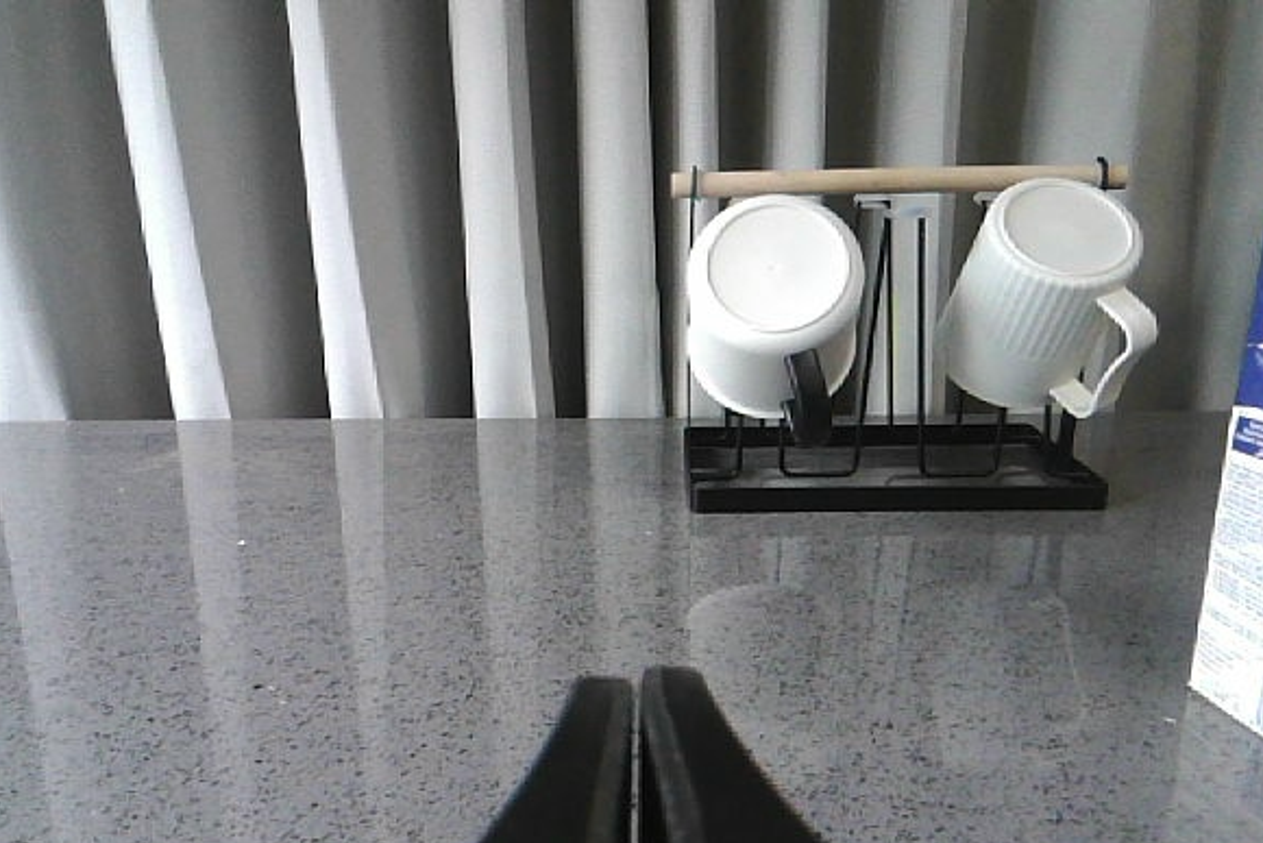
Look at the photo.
With the gripper camera view in mind, would the cup be wider than 0.04 m? Reply YES or NO.
YES
Holding the camera still, in which sideways direction must the cup be moved to be centred in the image?
left
So if the cup at (1039,292) were to go to where the cream mug handle at (1122,306) is, what's that move in the camera's left/right, up/down and forward/back?
right by 0.037 m, down by 0.007 m, back by 0.005 m
